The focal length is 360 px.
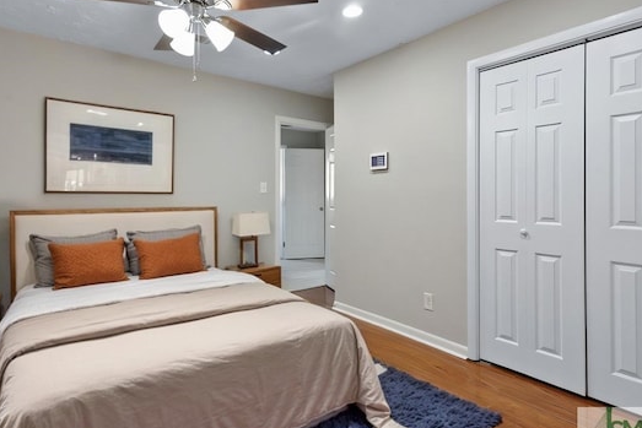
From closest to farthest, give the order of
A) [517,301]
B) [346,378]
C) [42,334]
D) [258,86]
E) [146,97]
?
[42,334] < [346,378] < [517,301] < [146,97] < [258,86]

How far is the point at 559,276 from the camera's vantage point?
231 cm

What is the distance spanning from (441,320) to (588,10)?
7.43ft

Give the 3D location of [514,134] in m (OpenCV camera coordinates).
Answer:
(1.30, -0.54, 2.44)

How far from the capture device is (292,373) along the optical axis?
70.3 inches

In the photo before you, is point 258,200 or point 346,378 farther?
point 258,200

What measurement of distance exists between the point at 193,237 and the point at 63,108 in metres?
1.51

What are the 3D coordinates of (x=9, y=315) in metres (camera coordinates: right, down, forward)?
(-1.75, 0.57, 2.00)

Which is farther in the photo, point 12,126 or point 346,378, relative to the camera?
point 12,126

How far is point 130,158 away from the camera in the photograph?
10.7ft

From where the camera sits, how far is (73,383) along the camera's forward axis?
1.30 metres

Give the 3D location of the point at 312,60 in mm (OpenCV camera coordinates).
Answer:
(-85, -1468, 3383)

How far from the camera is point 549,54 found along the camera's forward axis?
2.28m

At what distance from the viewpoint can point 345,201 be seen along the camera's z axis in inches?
148

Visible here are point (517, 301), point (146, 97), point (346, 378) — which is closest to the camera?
point (346, 378)

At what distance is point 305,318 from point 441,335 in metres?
1.46

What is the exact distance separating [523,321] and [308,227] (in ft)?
15.1

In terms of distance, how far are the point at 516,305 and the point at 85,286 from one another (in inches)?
117

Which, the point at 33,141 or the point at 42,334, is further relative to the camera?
the point at 33,141

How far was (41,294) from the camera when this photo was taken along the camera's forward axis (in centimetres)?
231

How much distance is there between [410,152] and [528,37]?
3.71ft

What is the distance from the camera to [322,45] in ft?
10.0

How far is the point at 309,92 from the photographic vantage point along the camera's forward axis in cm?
449
